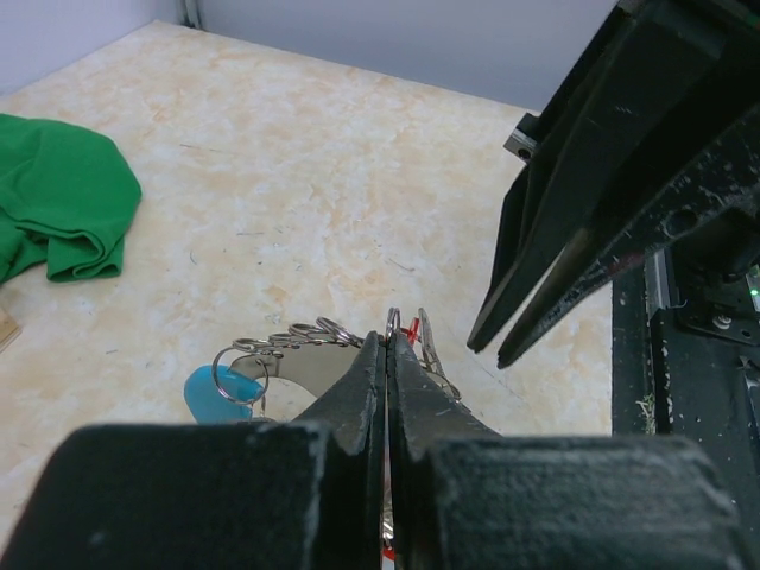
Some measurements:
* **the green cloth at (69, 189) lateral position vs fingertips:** left: 11.1 in
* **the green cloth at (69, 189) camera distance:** 15.9 in
